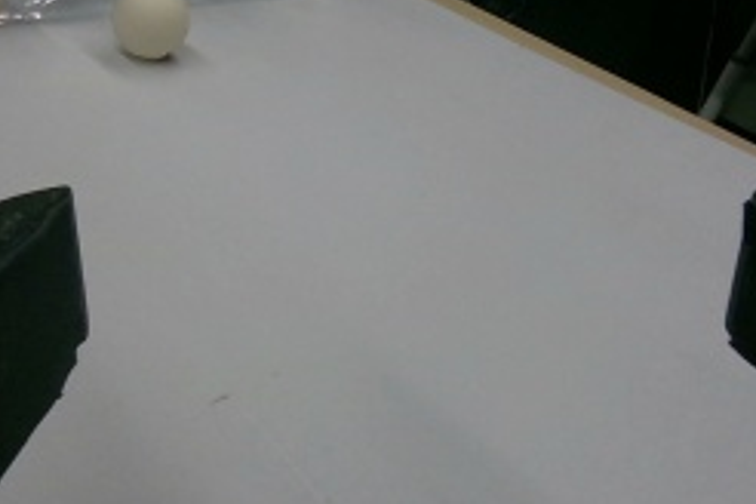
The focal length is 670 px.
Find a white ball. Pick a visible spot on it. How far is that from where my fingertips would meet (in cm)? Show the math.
Where the fingertips would meet: pixel (402, 210), depth ≈ 11.2 cm
White ball: pixel (149, 16), depth ≈ 33.6 cm
Ahead = object depth - fingertip depth = 33.6 - 11.2 = 22.4 cm
Right of the fingertips ≈ -11.0 cm
Down from the fingertips ≈ -8.4 cm
Straight-line distance = √(ahead² + right² + down²) = √(22.4² + (-11.0)² + (-8.4)²) = 26.3 cm
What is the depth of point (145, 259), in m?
0.235
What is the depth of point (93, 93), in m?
0.318
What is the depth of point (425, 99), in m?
0.391
